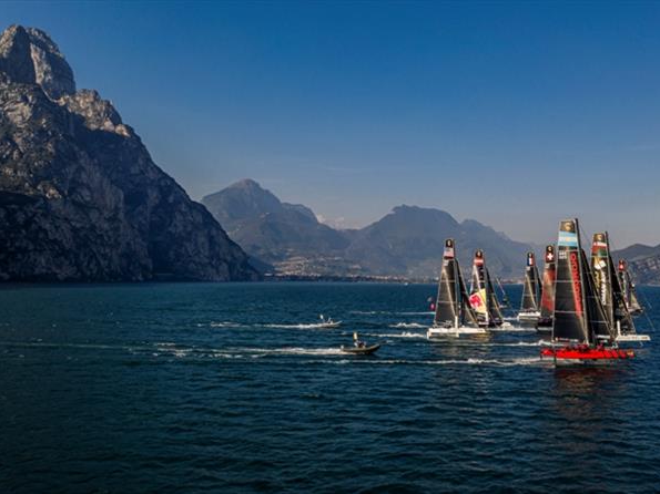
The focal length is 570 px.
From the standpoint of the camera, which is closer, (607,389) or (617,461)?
(617,461)

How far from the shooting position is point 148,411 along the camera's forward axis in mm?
45399

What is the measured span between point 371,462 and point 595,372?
134 ft

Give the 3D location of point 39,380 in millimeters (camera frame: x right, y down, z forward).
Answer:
(-28354, 13092, 56543)

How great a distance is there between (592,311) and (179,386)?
1916 inches

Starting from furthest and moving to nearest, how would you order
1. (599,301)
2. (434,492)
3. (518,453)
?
(599,301)
(518,453)
(434,492)

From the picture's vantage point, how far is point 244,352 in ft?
253

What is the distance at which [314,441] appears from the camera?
126 feet

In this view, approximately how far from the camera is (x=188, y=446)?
3677 cm

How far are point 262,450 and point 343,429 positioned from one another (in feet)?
24.8

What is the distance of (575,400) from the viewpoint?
50687mm

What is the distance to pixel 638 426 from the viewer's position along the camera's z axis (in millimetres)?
42440

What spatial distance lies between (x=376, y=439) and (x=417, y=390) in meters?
16.9

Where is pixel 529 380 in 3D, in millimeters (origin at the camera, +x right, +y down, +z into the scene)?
(21408, 14341, 59795)

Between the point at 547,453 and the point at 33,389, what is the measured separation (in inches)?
1740

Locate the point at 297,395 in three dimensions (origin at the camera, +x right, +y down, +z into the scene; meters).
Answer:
(-2.89, 13.59, 51.62)

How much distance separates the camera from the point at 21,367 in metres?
63.4

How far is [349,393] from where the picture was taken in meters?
53.2

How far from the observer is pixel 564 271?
6807 centimetres

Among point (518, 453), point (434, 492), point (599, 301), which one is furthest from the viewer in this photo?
point (599, 301)

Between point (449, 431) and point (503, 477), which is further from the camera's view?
point (449, 431)

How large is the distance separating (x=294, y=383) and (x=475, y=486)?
28.8 m

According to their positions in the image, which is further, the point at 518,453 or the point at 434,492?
the point at 518,453
